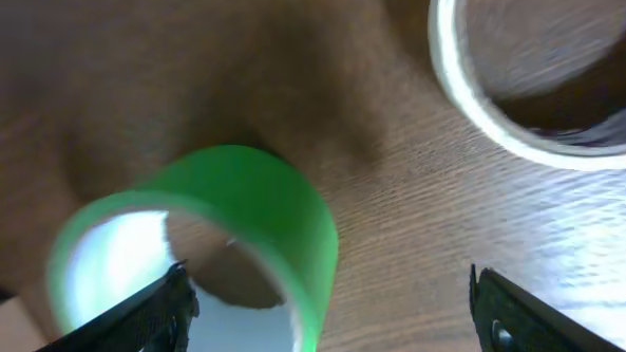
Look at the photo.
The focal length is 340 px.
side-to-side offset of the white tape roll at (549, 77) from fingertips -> 7.3 centimetres to the right
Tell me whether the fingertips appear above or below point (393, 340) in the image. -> above
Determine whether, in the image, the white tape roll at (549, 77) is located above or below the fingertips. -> above
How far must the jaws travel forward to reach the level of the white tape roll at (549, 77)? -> 4.7 centimetres
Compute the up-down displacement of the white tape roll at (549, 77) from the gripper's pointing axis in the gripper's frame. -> 4.8 centimetres up
